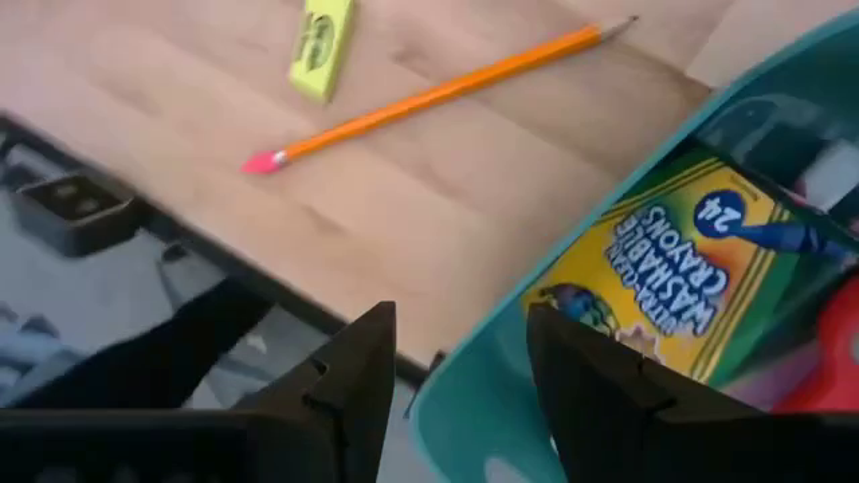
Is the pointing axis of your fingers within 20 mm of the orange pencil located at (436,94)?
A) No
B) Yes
A) No
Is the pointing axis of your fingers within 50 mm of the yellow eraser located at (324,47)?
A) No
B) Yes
A) No
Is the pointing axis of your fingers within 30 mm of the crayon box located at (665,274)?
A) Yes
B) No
B) No
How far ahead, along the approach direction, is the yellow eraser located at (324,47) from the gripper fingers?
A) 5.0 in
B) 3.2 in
A) 5.0 in
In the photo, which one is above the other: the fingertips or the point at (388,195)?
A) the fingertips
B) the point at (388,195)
B) the point at (388,195)
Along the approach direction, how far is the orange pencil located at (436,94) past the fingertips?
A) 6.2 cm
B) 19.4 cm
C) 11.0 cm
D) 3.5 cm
C) 11.0 cm
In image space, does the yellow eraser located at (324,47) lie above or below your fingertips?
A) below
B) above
B) above
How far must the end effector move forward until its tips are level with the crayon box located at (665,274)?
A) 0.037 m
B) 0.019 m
A) 0.037 m
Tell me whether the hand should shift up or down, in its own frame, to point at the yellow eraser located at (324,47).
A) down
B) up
B) up
